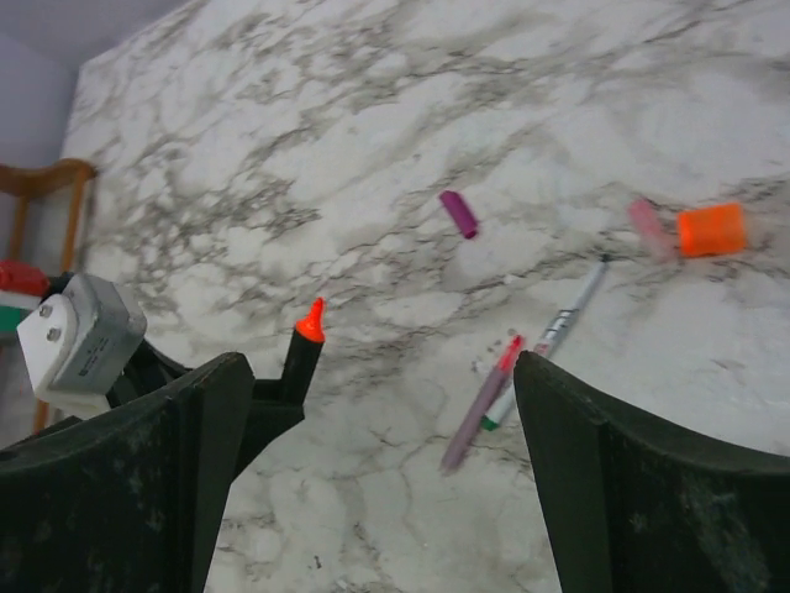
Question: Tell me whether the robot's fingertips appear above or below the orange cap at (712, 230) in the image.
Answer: Below.

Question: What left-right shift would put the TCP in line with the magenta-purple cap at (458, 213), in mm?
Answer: 51 millimetres right.

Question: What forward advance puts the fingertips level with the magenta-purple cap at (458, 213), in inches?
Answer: 7.8 inches.

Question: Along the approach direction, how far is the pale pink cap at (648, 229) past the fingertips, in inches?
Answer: 5.6 inches.

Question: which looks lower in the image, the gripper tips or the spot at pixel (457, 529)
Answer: The spot at pixel (457, 529).

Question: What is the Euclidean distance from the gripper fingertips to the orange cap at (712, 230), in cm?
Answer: 22.3 centimetres.

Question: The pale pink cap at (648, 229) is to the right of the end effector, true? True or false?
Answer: True.

